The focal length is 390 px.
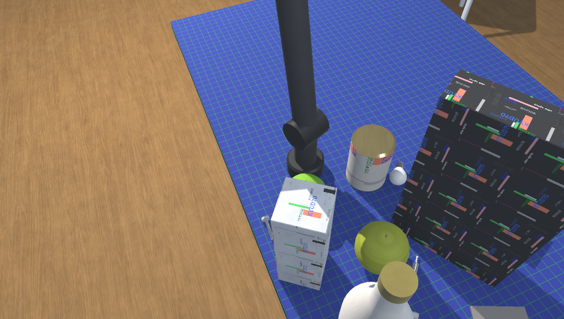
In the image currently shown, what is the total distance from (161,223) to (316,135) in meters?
1.154

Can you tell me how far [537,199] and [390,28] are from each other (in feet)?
2.283

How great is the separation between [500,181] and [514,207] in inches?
1.67

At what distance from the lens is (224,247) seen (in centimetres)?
153.1

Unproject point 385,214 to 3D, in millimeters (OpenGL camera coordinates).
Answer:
(184, -97, -687)

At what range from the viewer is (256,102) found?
868 millimetres

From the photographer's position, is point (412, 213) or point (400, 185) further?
point (400, 185)

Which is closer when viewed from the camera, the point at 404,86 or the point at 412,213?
the point at 412,213

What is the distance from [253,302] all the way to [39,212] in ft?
3.332

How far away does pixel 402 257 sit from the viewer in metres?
0.573

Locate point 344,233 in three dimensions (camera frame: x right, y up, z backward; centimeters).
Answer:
(10.7, -12.8, -66.7)

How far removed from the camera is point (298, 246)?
1.638ft

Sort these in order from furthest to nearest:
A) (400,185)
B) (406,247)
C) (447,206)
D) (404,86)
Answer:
(404,86) → (400,185) → (406,247) → (447,206)

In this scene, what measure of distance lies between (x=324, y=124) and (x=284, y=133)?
0.230 ft

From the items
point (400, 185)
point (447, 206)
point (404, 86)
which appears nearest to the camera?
point (447, 206)

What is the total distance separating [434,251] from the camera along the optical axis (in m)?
0.637

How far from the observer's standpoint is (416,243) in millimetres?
651

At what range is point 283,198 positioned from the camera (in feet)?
1.578

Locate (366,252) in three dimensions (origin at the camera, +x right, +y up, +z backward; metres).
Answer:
(0.126, -0.140, -0.580)

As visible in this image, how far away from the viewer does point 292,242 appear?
49.6 centimetres

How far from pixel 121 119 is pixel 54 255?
0.733m

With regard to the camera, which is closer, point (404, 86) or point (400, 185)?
point (400, 185)

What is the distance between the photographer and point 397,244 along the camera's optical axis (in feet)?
1.879
